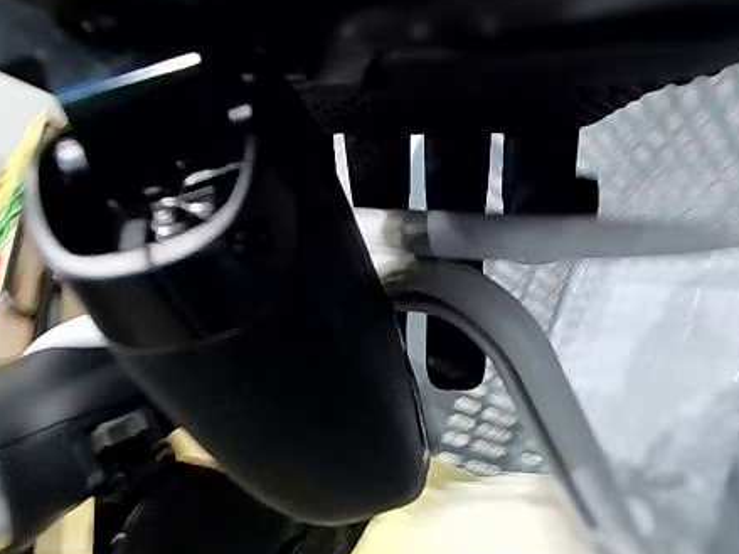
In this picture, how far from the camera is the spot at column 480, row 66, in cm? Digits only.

6.4

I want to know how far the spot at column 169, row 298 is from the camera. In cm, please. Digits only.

5.8

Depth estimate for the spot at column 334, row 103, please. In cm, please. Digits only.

7.3

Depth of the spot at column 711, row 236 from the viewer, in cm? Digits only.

14.8

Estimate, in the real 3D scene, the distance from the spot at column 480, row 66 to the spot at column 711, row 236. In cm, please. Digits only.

12.4

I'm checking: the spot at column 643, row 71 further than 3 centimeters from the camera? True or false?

true

